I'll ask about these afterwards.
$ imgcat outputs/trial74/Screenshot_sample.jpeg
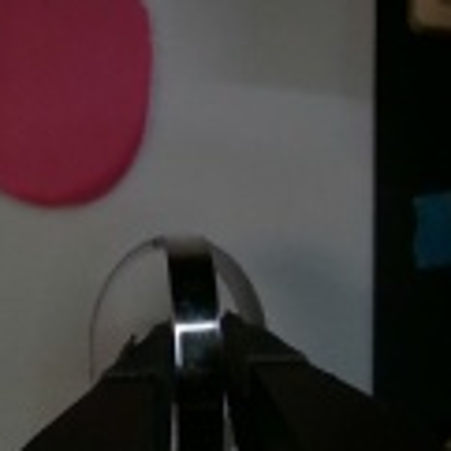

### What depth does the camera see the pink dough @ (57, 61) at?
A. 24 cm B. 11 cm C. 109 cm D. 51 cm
A.

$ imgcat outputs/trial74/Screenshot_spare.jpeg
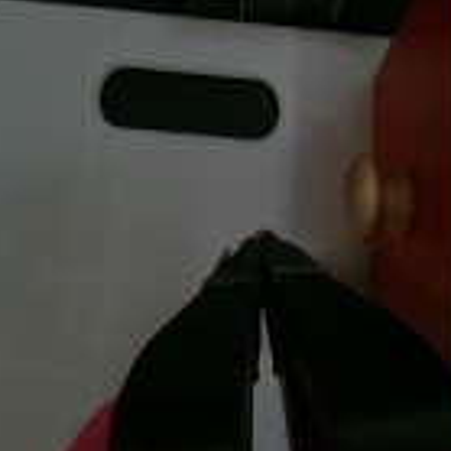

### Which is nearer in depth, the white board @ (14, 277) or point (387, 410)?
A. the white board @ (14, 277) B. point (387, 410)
B.

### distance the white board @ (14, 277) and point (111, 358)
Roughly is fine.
5 cm

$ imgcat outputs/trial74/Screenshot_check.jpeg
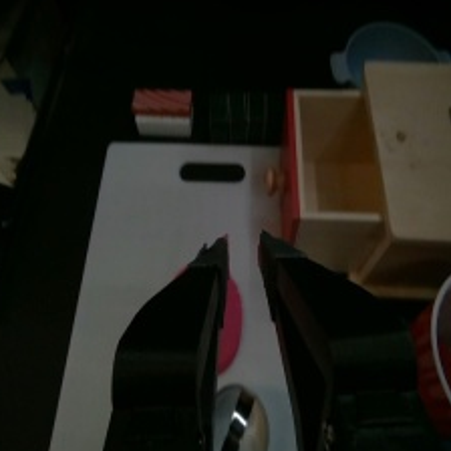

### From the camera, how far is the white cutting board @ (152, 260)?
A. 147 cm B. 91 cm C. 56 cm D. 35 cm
D.

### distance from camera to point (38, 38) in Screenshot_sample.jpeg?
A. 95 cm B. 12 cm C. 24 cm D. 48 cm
C.

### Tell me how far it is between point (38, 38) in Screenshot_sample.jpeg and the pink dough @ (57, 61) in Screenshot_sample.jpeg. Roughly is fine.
1 cm

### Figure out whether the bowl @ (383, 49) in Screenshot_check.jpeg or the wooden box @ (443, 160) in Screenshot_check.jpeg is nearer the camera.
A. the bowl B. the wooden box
B.

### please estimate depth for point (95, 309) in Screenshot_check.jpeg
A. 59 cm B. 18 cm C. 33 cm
C.

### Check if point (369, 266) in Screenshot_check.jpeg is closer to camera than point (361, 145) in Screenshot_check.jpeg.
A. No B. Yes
B.

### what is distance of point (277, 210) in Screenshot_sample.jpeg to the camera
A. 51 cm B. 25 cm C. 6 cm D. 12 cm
B.

